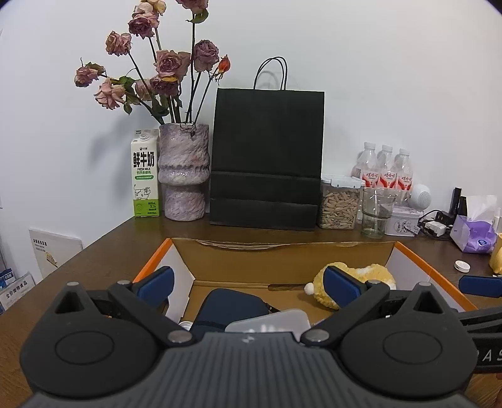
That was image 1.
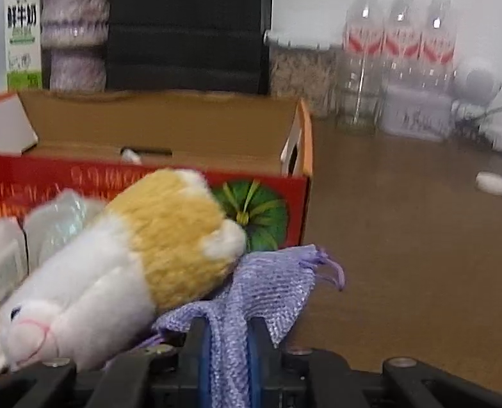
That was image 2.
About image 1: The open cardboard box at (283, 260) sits thirty-one centimetres from the camera.
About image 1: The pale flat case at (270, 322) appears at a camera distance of fifteen centimetres.
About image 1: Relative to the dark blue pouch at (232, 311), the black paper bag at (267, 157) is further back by thirty-one centimetres.
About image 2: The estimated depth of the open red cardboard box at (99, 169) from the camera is twenty-nine centimetres.
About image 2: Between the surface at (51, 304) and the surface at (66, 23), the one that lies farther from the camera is the surface at (66, 23).
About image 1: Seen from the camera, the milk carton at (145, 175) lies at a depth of fifty-eight centimetres.
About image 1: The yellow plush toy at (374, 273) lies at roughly twenty-four centimetres from the camera.
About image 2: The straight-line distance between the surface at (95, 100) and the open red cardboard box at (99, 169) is twenty-five centimetres.
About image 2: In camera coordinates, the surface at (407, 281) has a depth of thirty-two centimetres.
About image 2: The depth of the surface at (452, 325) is twenty-seven centimetres.
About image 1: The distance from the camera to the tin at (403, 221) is fifty-two centimetres.
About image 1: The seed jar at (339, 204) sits fifty-five centimetres from the camera.
